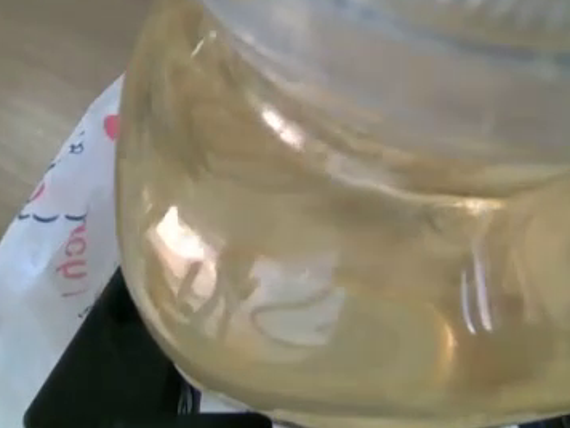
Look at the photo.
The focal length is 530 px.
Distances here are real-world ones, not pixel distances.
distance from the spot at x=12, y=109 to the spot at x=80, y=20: 0.10 m.
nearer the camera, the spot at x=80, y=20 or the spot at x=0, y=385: The spot at x=0, y=385.
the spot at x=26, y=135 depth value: 0.42 m.
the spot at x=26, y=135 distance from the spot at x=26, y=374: 0.25 m.
